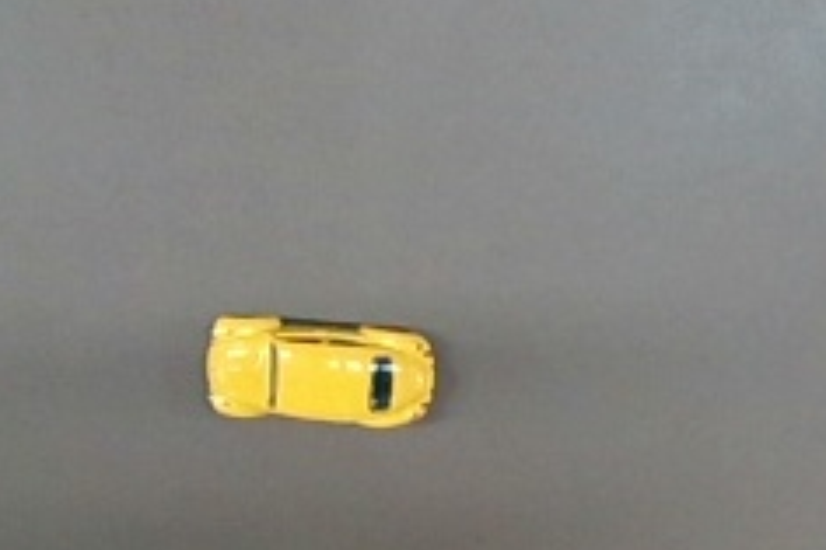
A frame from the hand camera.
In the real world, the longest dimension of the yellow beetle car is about 0.10 m.
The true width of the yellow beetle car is 0.04 m.
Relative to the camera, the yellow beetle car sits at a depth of 0.61 m.
